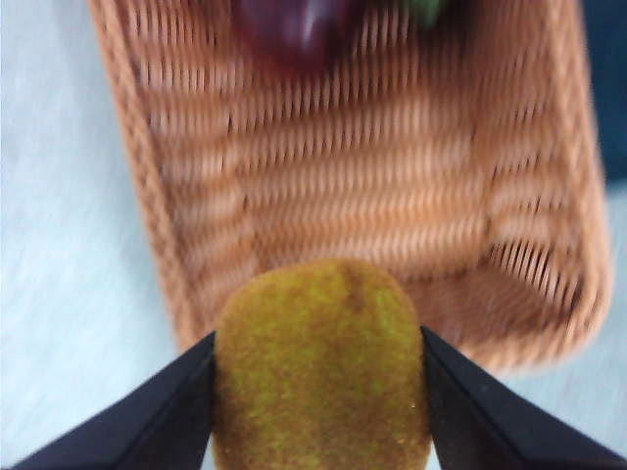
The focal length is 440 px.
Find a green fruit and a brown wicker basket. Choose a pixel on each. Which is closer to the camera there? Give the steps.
Green fruit: at (320, 389), depth ≈ 9.6 cm
Brown wicker basket: at (436, 159), depth ≈ 24.2 cm
Comparison: 9.6 < 24.2
Closer to the camera: green fruit
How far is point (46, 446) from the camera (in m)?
0.073
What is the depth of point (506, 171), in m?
0.214
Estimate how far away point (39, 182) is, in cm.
28.2
